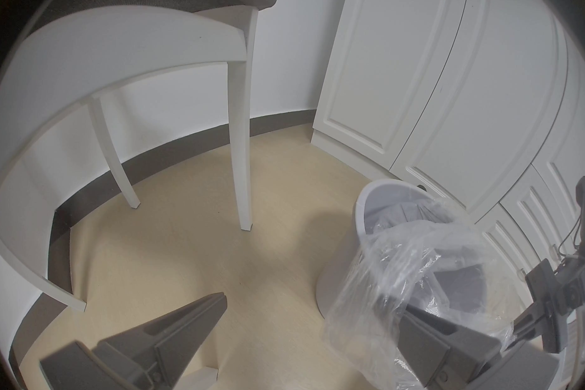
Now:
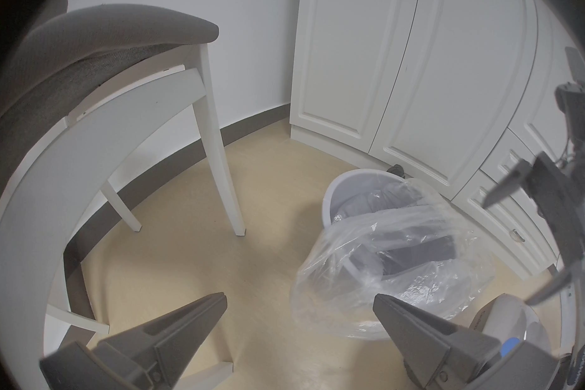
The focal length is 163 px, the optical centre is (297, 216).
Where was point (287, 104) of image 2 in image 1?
[312, 109]
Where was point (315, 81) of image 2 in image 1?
[346, 88]
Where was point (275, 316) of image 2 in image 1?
[269, 329]
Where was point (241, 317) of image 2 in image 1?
[229, 323]
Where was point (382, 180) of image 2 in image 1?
[413, 195]
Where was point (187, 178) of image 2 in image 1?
[198, 163]
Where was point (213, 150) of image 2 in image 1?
[235, 128]
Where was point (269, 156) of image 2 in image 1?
[287, 157]
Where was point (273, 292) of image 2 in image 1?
[271, 302]
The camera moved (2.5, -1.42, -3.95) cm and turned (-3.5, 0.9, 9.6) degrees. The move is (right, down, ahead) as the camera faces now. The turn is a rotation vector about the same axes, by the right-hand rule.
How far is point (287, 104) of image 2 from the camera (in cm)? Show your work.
Same point in image 1: (312, 109)
Lens distortion: too large to triangulate
Depth ≈ 91.7 cm
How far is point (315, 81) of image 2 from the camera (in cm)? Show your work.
Same point in image 1: (346, 88)
Lens distortion: too large to triangulate
Depth ≈ 52.8 cm
